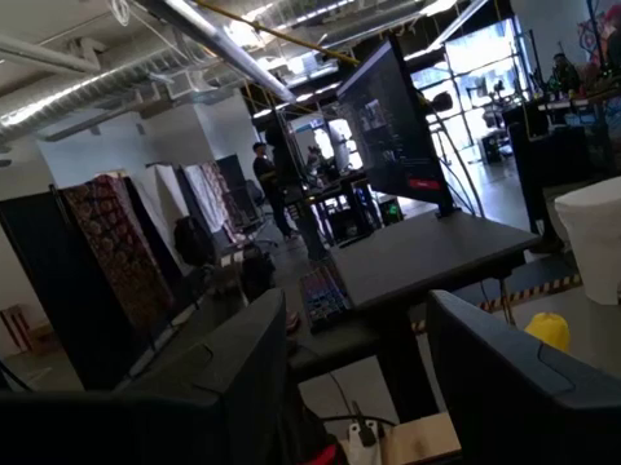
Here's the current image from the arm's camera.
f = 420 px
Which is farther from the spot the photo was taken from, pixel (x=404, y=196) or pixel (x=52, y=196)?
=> pixel (x=52, y=196)
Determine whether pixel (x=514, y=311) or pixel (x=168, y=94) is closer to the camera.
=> pixel (x=514, y=311)
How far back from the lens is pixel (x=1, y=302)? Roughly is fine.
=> 16 feet
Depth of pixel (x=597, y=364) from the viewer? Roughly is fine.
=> 6 feet
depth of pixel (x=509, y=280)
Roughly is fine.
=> 9 feet
